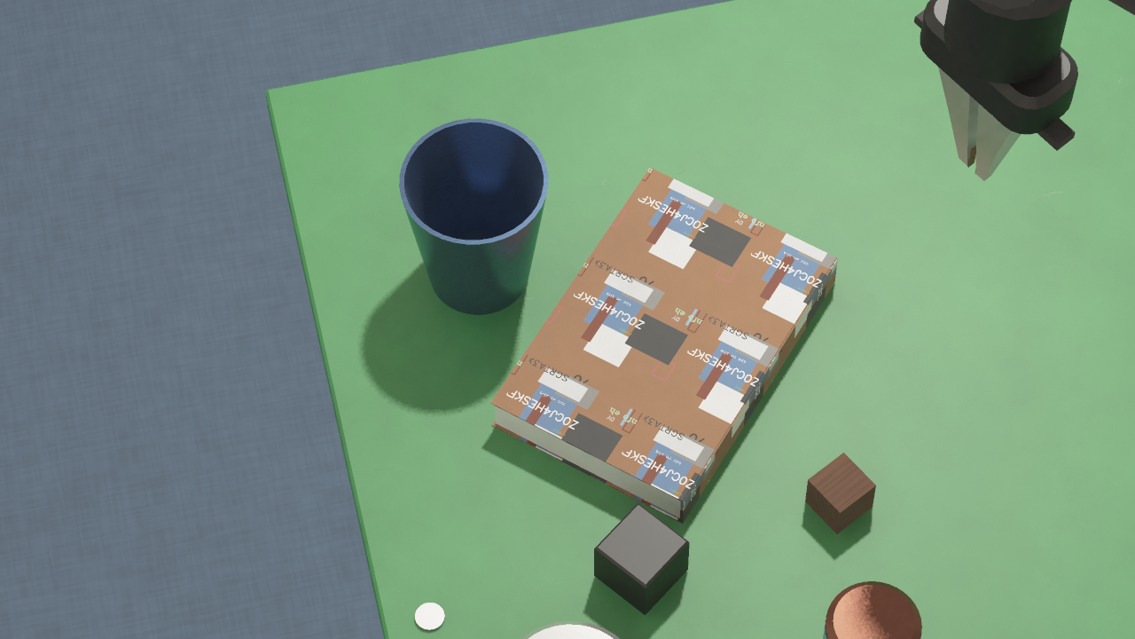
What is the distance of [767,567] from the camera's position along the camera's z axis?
1968 mm

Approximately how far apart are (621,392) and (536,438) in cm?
5.9

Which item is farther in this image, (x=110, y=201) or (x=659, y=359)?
(x=110, y=201)

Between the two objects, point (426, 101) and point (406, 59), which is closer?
point (426, 101)

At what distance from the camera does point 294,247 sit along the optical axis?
115.62 inches

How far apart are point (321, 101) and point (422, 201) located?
149 mm

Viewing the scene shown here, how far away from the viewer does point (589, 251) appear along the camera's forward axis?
2.080 meters

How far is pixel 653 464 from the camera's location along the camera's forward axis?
1.970m

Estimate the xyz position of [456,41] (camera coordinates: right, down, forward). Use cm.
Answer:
(-10.3, -25.8, 304.8)

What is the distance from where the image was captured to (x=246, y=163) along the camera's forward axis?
2.982 meters

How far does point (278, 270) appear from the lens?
2.925m

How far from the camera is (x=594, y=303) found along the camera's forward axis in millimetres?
2027

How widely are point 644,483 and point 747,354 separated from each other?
0.106 metres

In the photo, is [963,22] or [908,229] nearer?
[963,22]

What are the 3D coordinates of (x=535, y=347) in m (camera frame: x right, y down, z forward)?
(-0.020, 0.017, 2.012)

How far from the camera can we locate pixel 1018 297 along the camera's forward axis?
2060mm

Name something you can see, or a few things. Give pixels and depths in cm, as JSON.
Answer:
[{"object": "book", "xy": [664, 343], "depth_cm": 201.2}, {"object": "coin", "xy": [429, 616], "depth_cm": 195.1}]

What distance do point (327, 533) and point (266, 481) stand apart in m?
0.074
